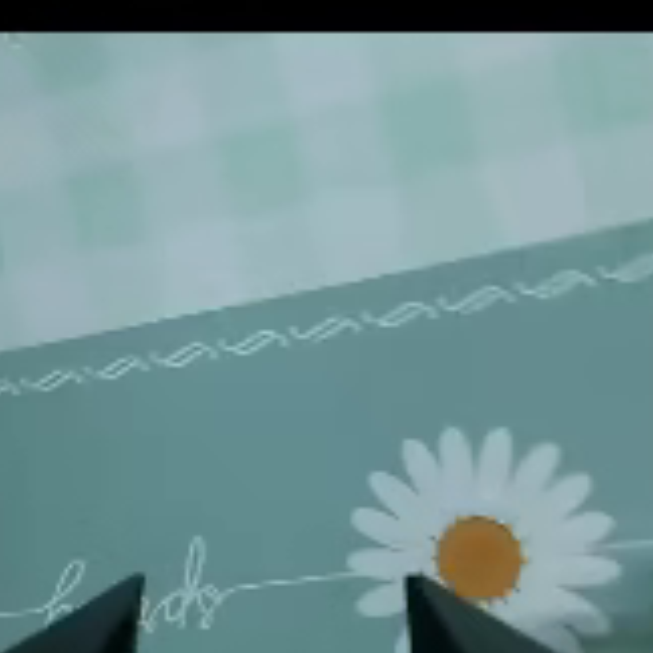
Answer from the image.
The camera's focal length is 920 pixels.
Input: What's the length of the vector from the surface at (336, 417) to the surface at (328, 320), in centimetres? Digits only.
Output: 4.6
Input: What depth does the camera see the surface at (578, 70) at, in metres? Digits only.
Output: 0.434
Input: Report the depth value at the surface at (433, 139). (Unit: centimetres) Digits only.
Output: 44.0
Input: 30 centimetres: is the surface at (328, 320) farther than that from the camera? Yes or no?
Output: Yes
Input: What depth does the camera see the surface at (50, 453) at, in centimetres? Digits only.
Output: 45.6
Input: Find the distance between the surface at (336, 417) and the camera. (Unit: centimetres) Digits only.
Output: 43.6
